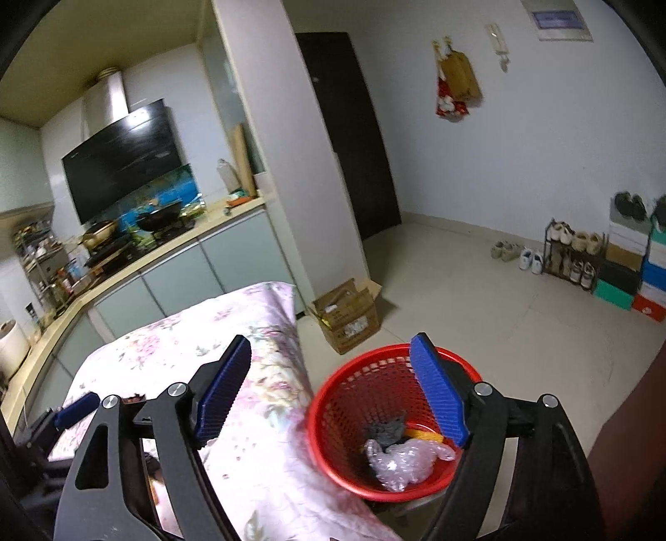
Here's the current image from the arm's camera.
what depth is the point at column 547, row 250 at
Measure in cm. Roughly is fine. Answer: 116
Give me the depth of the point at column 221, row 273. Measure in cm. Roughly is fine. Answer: 125
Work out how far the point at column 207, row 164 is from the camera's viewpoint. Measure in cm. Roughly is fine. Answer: 151
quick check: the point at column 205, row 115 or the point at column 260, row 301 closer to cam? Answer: point at column 260, row 301
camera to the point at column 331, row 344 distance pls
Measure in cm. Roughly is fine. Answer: 125
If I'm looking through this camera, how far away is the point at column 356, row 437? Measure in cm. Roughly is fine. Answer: 33
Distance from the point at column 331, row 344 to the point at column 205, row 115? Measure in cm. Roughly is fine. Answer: 170
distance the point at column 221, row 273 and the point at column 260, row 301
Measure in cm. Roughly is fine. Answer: 86
